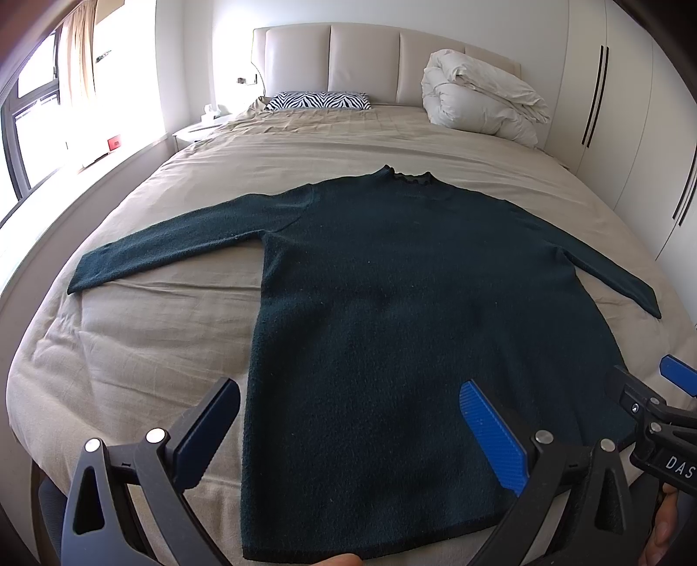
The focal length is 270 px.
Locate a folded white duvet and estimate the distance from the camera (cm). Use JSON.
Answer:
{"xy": [479, 100], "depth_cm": 88.7}

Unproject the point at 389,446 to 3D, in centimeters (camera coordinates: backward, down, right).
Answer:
(-17.2, 10.6, 2.9)

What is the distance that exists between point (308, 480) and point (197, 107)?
2394mm

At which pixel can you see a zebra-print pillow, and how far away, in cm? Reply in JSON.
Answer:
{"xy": [318, 101], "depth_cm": 120.8}

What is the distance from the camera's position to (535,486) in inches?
1.66

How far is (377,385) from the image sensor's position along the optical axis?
0.675ft

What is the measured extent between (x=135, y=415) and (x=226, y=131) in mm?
1105

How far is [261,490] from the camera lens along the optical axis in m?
0.14

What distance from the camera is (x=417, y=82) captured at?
1269 mm

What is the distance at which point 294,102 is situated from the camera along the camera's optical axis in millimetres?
1208

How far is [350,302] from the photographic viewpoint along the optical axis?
0.861 ft

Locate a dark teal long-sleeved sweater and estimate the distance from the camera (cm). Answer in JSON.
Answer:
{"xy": [392, 305], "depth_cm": 26.1}

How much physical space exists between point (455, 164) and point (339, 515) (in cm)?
74.9

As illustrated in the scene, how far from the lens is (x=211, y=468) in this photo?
0.15 meters

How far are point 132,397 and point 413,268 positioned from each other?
1.079 ft

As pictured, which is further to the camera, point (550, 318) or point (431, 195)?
point (431, 195)

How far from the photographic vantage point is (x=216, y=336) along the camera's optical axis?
0.760 ft

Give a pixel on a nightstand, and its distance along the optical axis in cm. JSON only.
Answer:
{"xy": [196, 131], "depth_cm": 125.9}

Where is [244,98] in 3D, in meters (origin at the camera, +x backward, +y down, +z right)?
(-1.441, -1.498, -0.776)

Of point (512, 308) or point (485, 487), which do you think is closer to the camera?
point (485, 487)

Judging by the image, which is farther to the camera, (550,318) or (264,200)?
(264,200)

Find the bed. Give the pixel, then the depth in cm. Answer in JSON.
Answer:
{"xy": [153, 340], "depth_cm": 21.9}
